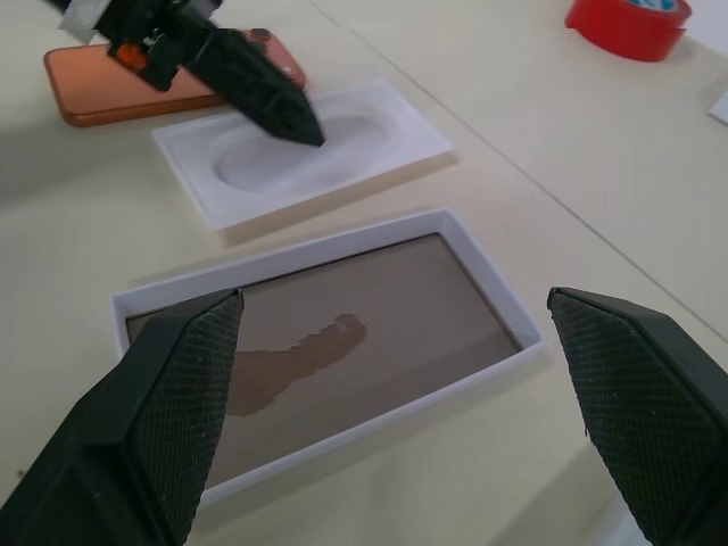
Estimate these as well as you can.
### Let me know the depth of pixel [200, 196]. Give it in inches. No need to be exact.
approximately 10 inches

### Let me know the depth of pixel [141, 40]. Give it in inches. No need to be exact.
approximately 9 inches

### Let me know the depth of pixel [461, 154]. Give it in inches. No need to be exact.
approximately 13 inches

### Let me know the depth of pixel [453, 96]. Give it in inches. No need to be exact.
approximately 14 inches

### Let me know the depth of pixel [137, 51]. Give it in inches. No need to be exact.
approximately 9 inches

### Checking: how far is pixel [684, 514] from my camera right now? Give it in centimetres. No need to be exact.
approximately 6 centimetres

